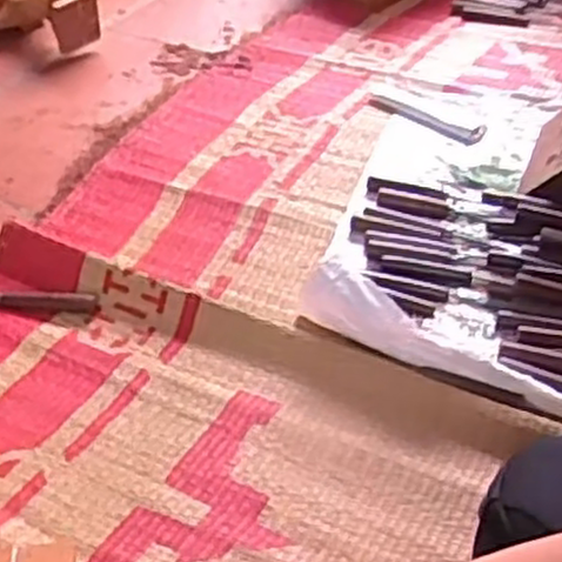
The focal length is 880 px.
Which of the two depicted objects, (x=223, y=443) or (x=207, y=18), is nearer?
(x=223, y=443)

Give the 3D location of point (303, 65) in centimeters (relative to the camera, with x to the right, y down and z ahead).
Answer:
(3.7, -34.7, 143.6)

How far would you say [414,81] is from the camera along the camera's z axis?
1.36 metres

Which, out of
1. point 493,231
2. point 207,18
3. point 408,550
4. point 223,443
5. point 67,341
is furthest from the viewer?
point 207,18

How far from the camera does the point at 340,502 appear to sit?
78.8 cm

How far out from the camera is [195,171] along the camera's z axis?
48.08 inches

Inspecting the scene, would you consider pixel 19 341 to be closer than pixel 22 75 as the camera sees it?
Yes

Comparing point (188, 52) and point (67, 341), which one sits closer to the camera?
point (67, 341)

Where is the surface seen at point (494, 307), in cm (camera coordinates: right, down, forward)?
(23.3, 2.9, 95.8)

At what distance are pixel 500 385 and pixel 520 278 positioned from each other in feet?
0.57

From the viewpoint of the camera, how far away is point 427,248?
1044 millimetres

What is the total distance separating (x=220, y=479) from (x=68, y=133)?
26.50 inches

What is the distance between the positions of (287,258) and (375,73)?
0.47 metres

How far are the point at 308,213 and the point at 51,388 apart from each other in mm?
399

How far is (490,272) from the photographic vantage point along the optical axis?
3.288 ft

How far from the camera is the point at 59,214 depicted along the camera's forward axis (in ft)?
3.76

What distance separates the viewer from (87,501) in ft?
2.63

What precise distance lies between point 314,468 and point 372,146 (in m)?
0.57

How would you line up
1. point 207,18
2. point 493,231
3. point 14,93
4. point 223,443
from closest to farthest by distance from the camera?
point 223,443, point 493,231, point 14,93, point 207,18

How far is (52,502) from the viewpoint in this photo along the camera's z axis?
80.2 centimetres

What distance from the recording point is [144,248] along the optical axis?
3.629ft

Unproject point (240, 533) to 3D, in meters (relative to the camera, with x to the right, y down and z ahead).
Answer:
(-0.036, 0.224, 0.770)

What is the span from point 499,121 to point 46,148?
644 mm
